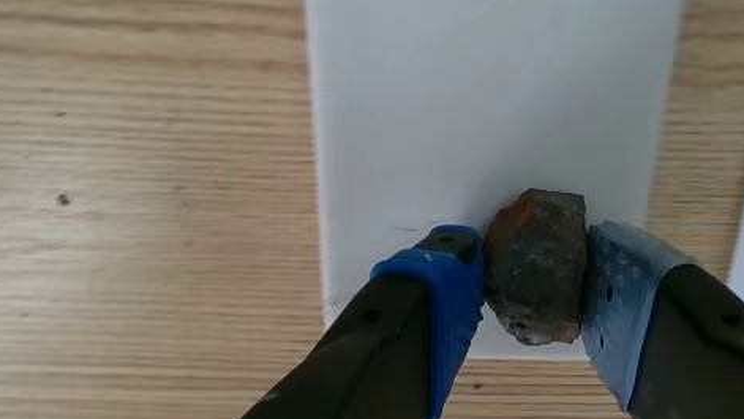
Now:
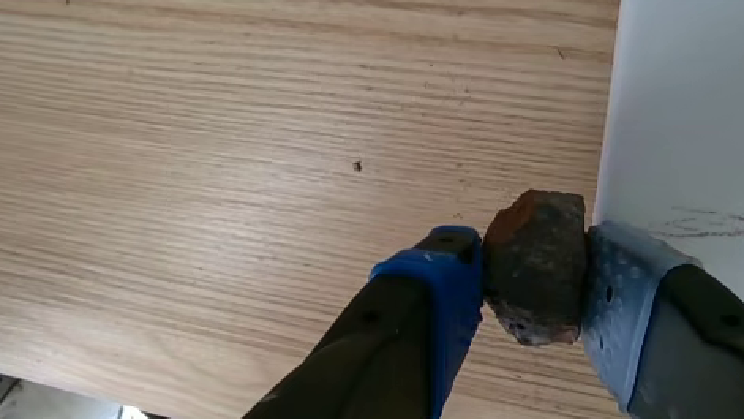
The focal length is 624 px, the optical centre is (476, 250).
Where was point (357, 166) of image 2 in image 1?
[62, 200]
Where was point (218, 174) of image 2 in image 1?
out of view
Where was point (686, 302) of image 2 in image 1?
on the gripper
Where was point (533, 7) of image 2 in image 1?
[226, 21]
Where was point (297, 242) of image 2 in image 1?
[5, 291]
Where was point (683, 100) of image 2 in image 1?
[378, 108]
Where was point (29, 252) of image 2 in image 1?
out of view
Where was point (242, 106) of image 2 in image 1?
out of view
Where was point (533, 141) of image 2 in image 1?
[251, 157]
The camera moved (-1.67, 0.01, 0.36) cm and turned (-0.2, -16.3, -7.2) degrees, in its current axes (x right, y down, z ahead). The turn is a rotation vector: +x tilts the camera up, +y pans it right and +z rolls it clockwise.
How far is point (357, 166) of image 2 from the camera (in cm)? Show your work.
In image 1: (62, 200)
Lens distortion: small
Corrected for the turn = (62, 200) rotated by (0.2, 16.3, 7.2) degrees = (290, 169)
Parallax in x = 290 - 357 = -67 px
Pixels from centre = 290 - 476 = -186 px
Depth = (focal length * move right - pixels from centre * move ahead) / parallax = (624 * (-1.67) - (-186) * 0.36) / (-67) = (-1042.08 - (-66.96)) / (-67) = -975.12 / (-67) = 14.6 cm
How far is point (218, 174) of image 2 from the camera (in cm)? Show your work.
In image 1: out of view, so can't triangulate
Estimated depth ~ 14.8 cm
